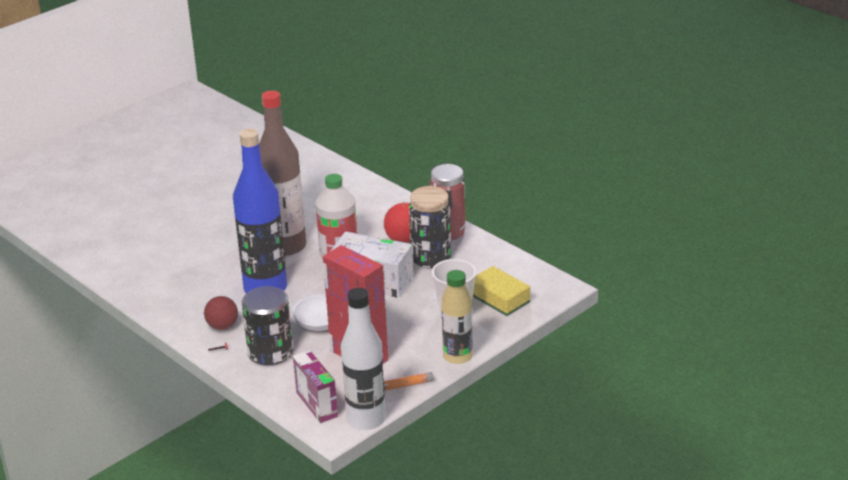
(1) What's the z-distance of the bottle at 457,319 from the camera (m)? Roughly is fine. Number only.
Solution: 2.3
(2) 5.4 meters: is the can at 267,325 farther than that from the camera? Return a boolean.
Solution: False
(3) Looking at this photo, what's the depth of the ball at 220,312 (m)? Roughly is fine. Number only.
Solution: 2.4
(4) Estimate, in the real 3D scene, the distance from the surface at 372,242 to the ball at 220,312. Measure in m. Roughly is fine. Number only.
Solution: 0.3
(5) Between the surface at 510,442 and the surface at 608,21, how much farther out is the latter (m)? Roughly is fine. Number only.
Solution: 1.9
